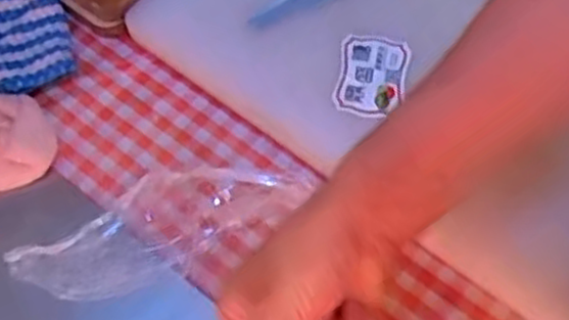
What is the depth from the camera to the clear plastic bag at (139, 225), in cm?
58.4
